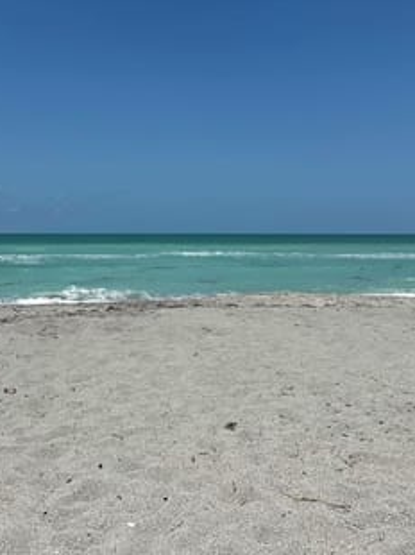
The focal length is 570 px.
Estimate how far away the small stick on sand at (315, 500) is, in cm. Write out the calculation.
Edge pixels: (282, 495), (350, 508)
Physical span ≈ 39.0 cm
Span in pixels = √((350 - 282)² + (508 - 495)²) = 69 px
Distance = focal length × physical span / span in pixels = 570 × 39.0 / 69 = 322.2 cm
